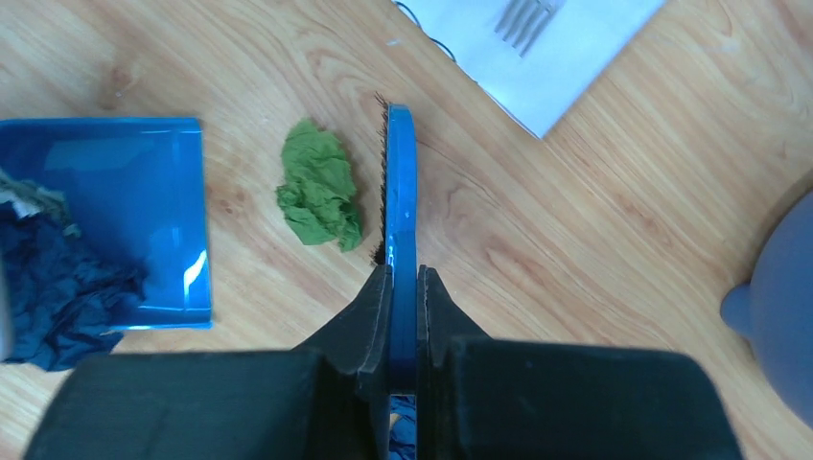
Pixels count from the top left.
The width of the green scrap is 46 millimetres.
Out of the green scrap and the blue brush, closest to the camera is the blue brush.
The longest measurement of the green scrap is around 75 millimetres.
